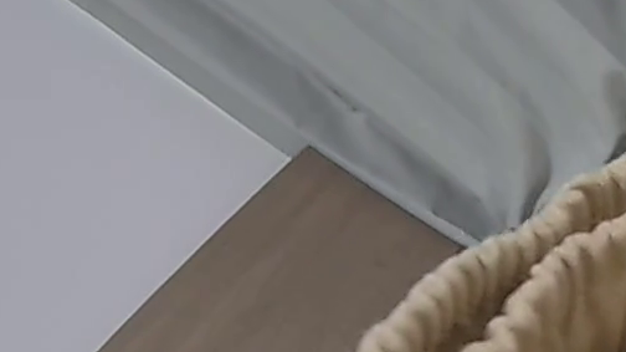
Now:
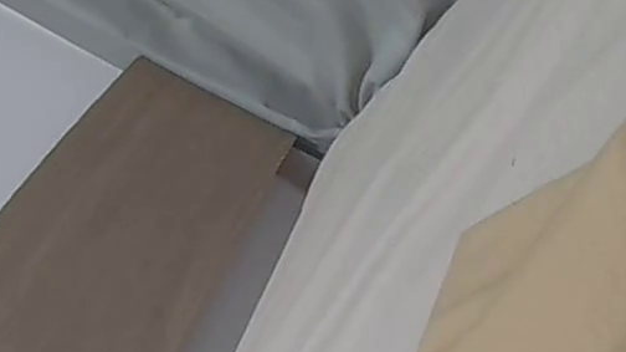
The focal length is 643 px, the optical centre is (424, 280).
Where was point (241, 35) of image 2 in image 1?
[417, 139]
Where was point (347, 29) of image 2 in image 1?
[530, 145]
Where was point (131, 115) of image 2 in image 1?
[295, 207]
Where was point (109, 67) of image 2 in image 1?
[277, 154]
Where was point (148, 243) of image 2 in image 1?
[302, 346]
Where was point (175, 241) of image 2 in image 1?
[330, 348]
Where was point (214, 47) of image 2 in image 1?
[386, 147]
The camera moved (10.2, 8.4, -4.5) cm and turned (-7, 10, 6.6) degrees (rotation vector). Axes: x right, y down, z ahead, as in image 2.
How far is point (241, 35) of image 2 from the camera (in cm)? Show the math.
In image 1: (417, 139)
Lens distortion: too large to triangulate
Estimated depth ≈ 121.8 cm
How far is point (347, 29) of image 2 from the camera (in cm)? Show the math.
In image 1: (530, 145)
Lens distortion: too large to triangulate
Estimated depth ≈ 116.4 cm
